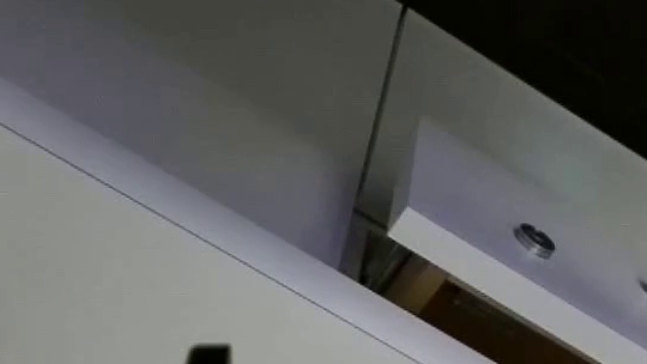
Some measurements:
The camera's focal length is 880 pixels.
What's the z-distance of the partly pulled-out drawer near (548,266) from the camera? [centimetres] 46.2 centimetres or so.
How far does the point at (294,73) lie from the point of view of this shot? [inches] Close to 27.6 inches.
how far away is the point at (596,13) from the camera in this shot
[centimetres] It's 116.5 centimetres away.
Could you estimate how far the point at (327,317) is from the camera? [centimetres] That's 39.7 centimetres.
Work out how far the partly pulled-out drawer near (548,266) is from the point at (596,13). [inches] Close to 30.8 inches.
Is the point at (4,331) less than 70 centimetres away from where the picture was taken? Yep
